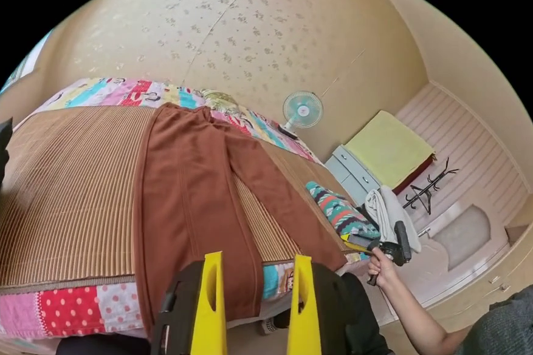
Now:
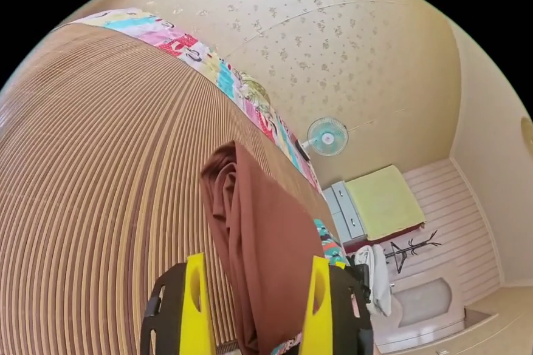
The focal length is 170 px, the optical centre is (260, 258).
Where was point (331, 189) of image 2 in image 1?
[333, 157]
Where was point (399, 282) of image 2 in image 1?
[434, 223]
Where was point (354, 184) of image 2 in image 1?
[353, 143]
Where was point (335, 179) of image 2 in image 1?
[334, 146]
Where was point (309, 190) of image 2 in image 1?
[299, 162]
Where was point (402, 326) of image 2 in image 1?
[451, 268]
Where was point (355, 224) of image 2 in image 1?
[368, 181]
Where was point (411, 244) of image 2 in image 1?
[430, 180]
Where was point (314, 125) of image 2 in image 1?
[286, 104]
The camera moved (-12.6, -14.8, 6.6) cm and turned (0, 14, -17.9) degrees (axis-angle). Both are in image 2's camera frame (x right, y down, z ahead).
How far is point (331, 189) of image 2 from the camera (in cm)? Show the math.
Same point in image 1: (333, 157)
Lens distortion: too large to triangulate
Depth ≈ 244.7 cm
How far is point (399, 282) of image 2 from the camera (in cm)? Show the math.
Same point in image 1: (434, 223)
Lens distortion: too large to triangulate
Depth ≈ 211.5 cm
